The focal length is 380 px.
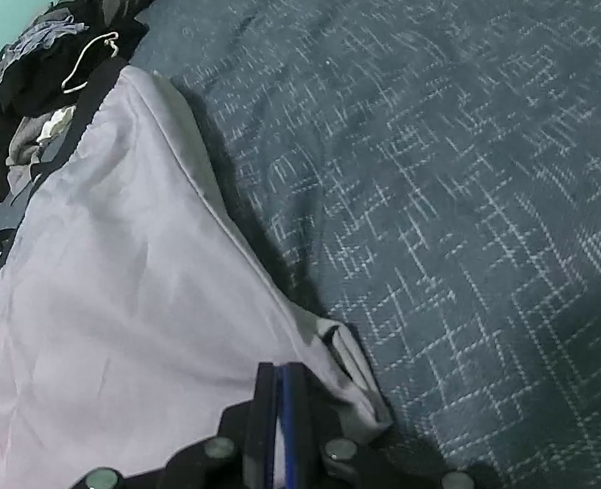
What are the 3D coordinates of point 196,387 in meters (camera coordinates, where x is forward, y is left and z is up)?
(0.118, 0.036, -0.049)

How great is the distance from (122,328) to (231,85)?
17.6cm

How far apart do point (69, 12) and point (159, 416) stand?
32.80 inches

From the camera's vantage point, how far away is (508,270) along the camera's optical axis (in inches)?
3.61

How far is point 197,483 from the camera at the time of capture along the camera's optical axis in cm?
5.8

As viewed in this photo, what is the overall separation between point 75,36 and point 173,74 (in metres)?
0.396

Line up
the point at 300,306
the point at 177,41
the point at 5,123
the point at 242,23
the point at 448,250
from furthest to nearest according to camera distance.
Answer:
the point at 5,123
the point at 177,41
the point at 242,23
the point at 300,306
the point at 448,250

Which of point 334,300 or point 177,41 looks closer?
point 334,300

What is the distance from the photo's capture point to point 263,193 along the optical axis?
0.555 ft

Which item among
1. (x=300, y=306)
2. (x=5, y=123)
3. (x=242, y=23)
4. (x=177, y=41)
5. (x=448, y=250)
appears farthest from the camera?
(x=5, y=123)

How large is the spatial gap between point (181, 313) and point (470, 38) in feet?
0.557

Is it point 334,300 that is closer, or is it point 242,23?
point 334,300

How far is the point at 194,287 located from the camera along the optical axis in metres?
0.131

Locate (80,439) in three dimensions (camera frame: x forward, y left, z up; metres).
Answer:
(0.122, 0.093, -0.081)

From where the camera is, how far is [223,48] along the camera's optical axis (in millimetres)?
279

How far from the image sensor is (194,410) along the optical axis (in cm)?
11.5

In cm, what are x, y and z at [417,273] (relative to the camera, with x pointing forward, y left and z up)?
(11.0, -3.6, -0.8)

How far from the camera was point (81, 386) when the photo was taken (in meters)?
0.130

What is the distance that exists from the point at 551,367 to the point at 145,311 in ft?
0.449

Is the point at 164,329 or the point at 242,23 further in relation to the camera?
the point at 242,23

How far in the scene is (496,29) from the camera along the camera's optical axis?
132 mm

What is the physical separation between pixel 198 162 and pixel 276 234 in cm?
5.6

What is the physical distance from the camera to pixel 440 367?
0.307 ft
